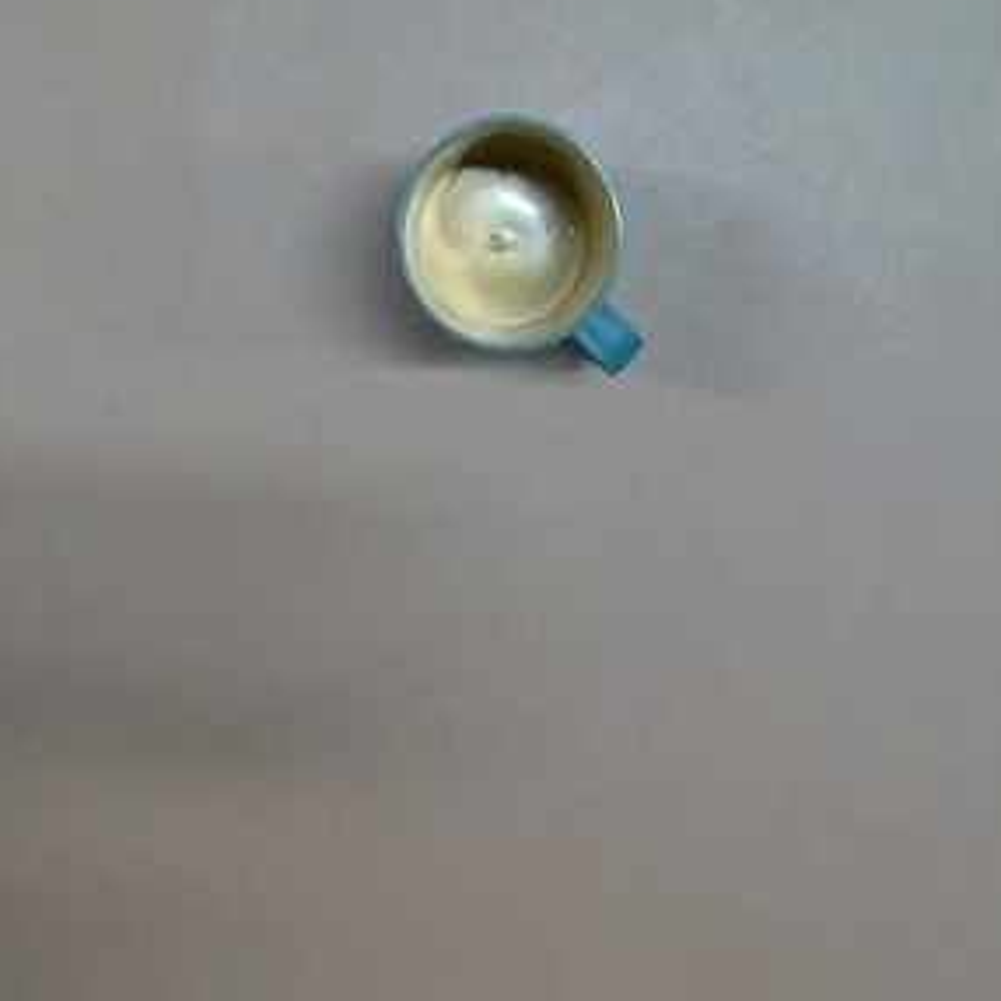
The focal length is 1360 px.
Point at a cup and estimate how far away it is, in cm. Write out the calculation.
Location: (505, 229)
Edges: (489, 121), (529, 352)
Apparent size = √((529 - 489)² + (352 - 121)²) = 234 px
Physical size ≈ 9.2 cm
Distance = focal length · physical size / apparent size = 1360 · 9.2 / 234 = 53.5 cm
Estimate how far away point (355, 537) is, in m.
0.619
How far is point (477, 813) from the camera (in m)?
0.653
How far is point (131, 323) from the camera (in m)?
0.598
